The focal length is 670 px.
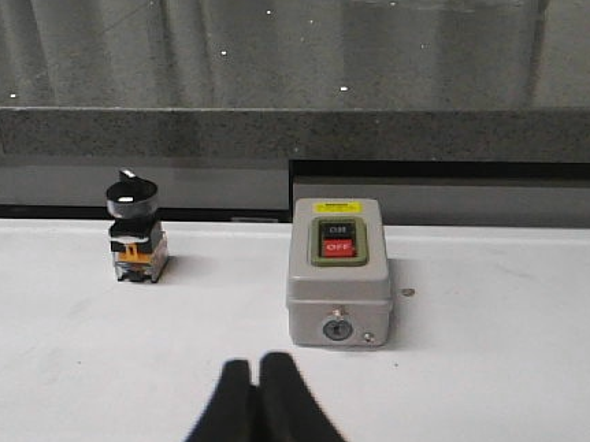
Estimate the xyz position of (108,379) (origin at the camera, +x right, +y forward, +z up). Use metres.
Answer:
(-0.105, 0.376, -0.090)

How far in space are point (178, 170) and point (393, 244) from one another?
0.574 feet

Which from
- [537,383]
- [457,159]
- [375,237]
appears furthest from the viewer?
[457,159]

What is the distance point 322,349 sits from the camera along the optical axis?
39.7cm

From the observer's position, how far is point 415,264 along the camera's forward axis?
479mm

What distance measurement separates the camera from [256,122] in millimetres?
488

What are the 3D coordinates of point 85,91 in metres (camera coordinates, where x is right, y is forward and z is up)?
(-0.168, 0.532, 0.104)

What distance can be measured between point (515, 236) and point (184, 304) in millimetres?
251

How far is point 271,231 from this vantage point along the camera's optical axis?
1.722 ft

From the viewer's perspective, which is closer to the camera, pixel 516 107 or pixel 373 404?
pixel 373 404

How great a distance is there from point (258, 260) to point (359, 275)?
12.9cm

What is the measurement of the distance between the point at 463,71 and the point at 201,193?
0.234 m

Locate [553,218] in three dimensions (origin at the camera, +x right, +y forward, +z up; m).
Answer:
(0.195, 0.526, 0.002)

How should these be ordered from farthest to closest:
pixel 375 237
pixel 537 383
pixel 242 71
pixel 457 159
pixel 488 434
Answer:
pixel 242 71 → pixel 457 159 → pixel 375 237 → pixel 537 383 → pixel 488 434

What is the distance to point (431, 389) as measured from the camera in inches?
14.51

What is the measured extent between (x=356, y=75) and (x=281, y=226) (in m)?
0.140

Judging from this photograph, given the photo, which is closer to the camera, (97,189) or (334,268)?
(334,268)

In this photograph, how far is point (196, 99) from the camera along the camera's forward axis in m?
0.510

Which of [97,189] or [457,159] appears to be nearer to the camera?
[457,159]

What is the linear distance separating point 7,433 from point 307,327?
17.0 centimetres

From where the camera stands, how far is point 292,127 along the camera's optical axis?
0.488 m

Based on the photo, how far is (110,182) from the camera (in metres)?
0.535

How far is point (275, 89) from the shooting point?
528mm
